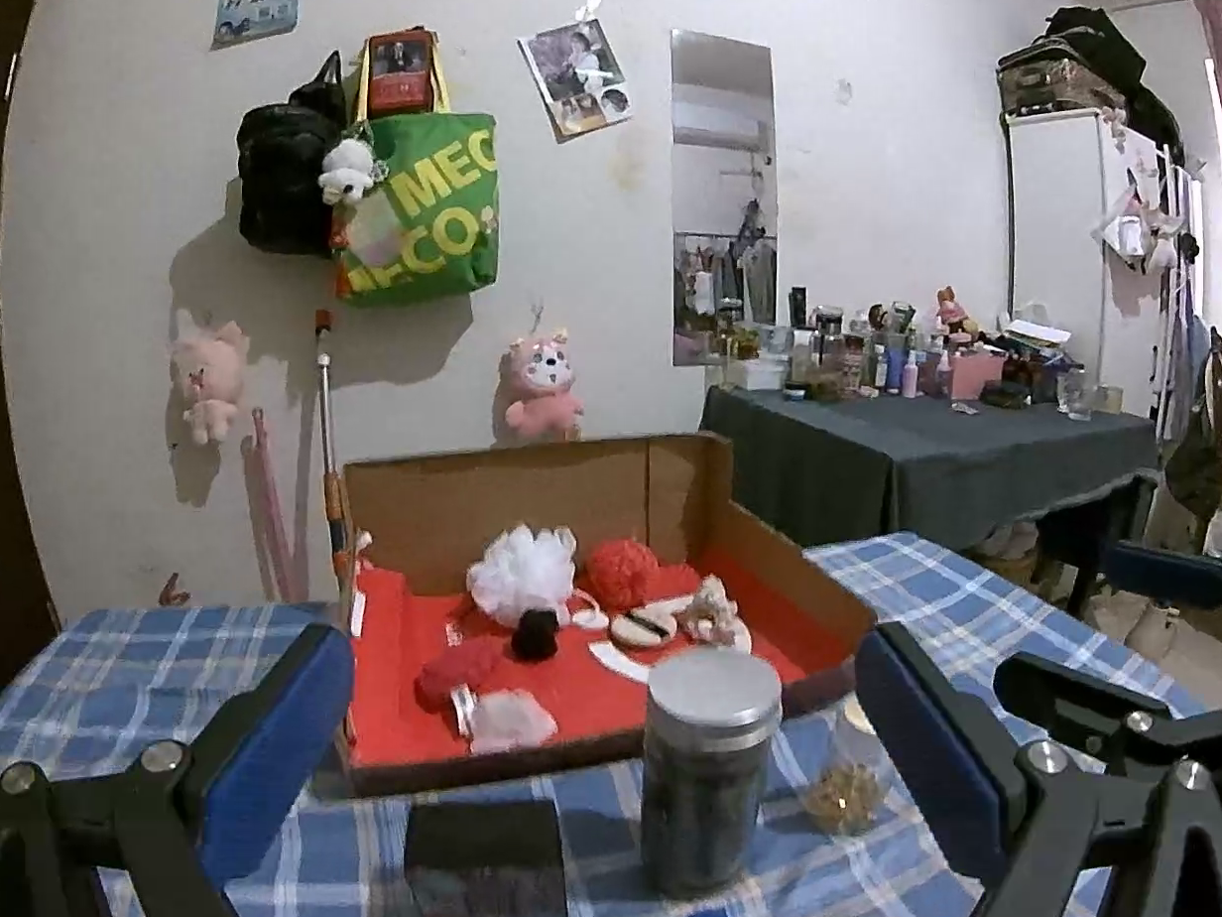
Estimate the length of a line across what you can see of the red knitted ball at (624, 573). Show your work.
Physical size ≈ 6.5 cm
Edge pixels: (590, 583), (658, 565)
Size in pixels = √((658 - 590)² + (583 - 565)²) = 70 px
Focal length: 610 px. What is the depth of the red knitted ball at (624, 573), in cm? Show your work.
Depth = focal length × physical size / size in pixels = 610 × 6.5 / 70 = 56.6 cm
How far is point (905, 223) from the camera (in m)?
1.593
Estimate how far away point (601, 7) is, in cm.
120.3
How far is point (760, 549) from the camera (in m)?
0.532
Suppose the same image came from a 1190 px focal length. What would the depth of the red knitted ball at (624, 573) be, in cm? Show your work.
Depth = focal length × physical size / size in pixels = 1190 × 6.5 / 70 = 110.5 cm
